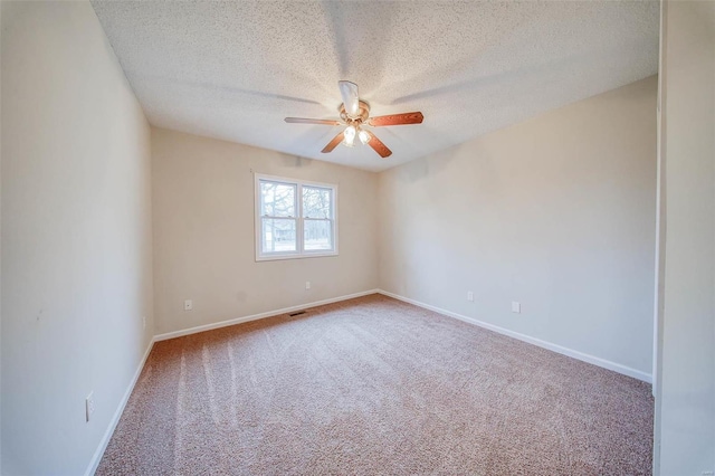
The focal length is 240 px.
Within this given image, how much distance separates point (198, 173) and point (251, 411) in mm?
2743

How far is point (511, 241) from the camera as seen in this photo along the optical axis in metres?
2.79

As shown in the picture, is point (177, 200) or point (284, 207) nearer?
point (177, 200)

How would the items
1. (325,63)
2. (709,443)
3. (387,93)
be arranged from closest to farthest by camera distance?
1. (709,443)
2. (325,63)
3. (387,93)

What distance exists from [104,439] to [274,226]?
2.66 metres

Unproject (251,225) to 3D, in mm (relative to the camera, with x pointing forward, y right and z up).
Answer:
(3383, -1515, 184)

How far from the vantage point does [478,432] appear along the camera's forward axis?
1.47 m

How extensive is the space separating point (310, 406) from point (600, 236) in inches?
114

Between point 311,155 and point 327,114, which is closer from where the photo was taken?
point 327,114

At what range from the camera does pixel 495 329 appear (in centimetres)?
293

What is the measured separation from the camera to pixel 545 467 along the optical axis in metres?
1.26

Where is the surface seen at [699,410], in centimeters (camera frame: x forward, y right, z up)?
(72, 104, -53)

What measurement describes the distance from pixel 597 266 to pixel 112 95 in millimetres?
4128

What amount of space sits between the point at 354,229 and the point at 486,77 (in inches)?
118

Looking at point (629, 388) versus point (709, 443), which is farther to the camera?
point (629, 388)

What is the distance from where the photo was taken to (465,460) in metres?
1.29

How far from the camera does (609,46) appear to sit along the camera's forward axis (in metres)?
1.59

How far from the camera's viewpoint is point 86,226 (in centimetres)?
126

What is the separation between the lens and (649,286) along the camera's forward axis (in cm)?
193

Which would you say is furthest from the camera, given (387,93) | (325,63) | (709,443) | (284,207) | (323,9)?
(284,207)

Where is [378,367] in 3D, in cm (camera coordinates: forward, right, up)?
(221, 19, -121)

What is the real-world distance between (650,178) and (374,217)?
3491 mm

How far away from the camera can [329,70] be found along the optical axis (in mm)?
1789
